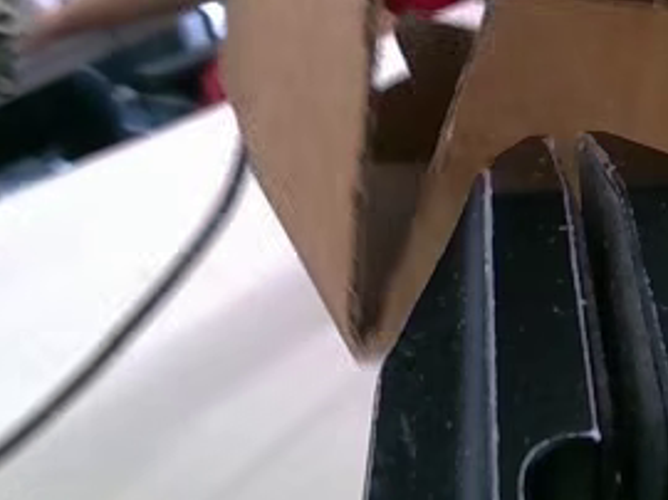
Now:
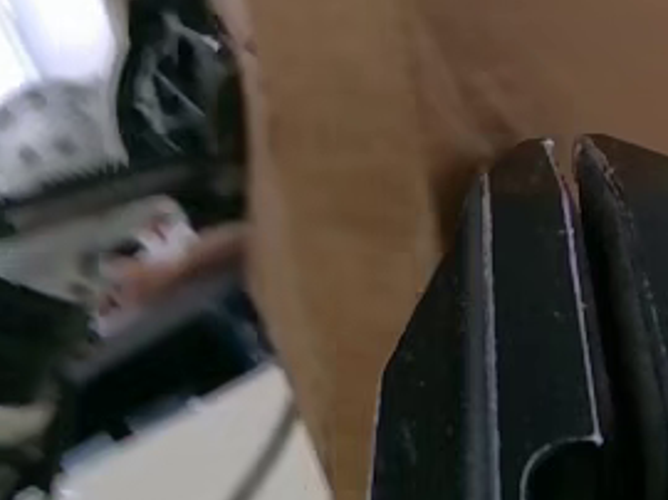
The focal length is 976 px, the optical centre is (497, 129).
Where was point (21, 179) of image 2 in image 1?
out of view
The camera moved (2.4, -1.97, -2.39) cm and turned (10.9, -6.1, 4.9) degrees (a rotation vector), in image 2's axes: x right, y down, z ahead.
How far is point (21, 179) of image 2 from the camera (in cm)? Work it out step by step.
In image 1: out of view, so can't triangulate
Depth ≈ 29.2 cm
